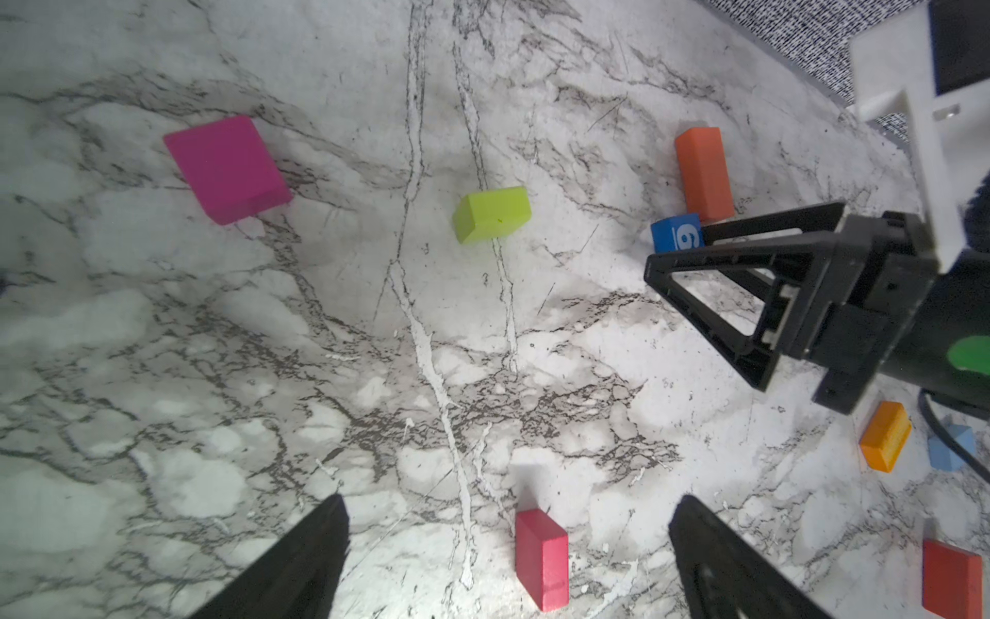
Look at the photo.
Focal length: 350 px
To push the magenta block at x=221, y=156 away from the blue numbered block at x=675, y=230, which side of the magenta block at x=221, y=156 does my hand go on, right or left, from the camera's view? right
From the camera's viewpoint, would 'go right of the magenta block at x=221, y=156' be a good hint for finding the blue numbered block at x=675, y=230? yes
